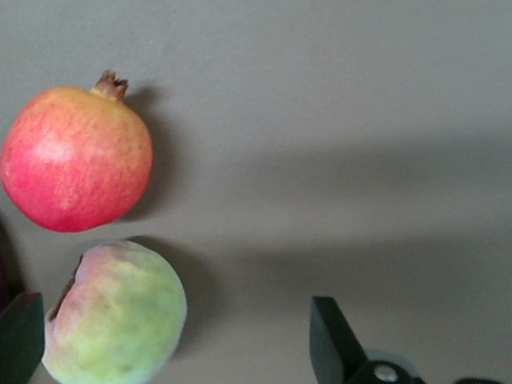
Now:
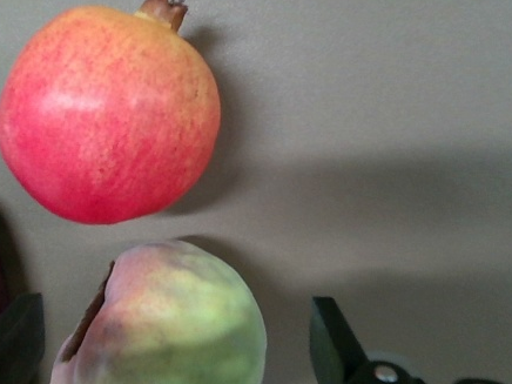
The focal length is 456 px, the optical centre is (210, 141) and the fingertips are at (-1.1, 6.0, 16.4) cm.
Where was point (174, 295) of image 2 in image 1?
[118, 278]
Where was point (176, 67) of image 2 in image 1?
[117, 133]
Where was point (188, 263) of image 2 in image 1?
[130, 257]
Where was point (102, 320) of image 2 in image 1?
[72, 294]
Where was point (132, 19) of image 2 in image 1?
[88, 98]
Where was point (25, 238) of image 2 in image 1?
[18, 239]
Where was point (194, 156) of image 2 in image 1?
[131, 188]
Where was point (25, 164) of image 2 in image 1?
[19, 196]
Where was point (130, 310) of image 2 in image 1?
[90, 288]
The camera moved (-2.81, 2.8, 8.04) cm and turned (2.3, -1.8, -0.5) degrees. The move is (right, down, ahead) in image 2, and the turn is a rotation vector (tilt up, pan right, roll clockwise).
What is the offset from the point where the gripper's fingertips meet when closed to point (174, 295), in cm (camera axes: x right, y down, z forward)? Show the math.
In image 1: (118, 278)
Lens distortion: small
Corrected for the turn = (118, 278) rotated by (-2.3, 1.8, 0.5) degrees = (130, 297)
Parallax in x = 130 - 174 = -44 px
Pixels from centre = 130 - 210 = -80 px
Depth = (focal length × move right - pixels from centre × move ahead) / parallax = (456 × (-2.81) - (-80) × 8.04) / (-44) = (-1281.36 - (-643.2)) / (-44) = -638.16 / (-44) = 14.5 cm
Right of the camera = (x - centre x) × depth / focal length = (174 - 210) × 14.5 / 456 = -1.1 cm
Down from the camera = (y - centre y) × depth / focal length = (295 - 141) × 14.5 / 456 = 4.9 cm
Offset = (right, down, depth) - fingertips = (-1.1, 4.9, 14.5) - (-1.1, 6.0, 16.4) = (0.0, -1.1, -1.9) cm
Between the fingers? maybe
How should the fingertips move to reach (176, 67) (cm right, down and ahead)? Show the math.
In image 1: (117, 133)
Lens distortion: small
Corrected for the turn = (117, 133) rotated by (-2.3, 1.8, 0.5) degrees = (132, 151)
Parallax in y = 151 - 67 = 84 px
Pixels from centre = 151 - 141 = 10 px
Depth = (focal length × move down - pixels from centre × move ahead) / parallax = (456 × 2.8 - 10 × 8.04) / 84 = (1276.8 - 80.4) / 84 = 1196.4 / 84 = 14.2 cm
Right of the camera = (x - centre x) × depth / focal length = (176 - 210) × 14.2 / 456 = -1.1 cm
Down from the camera = (y - centre y) × depth / focal length = (67 - 141) × 14.2 / 456 = -2.3 cm
Offset = (right, down, depth) - fingertips = (-1.1, -2.3, 14.2) - (-1.1, 6.0, 16.4) = (0.0, -8.3, -2.2) cm
Between the fingers? no
